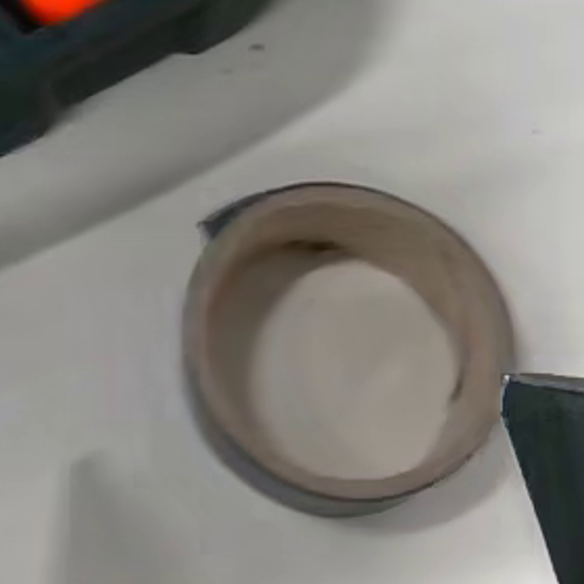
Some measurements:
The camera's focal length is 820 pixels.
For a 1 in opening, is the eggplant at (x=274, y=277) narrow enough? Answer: No eggplant in this image.
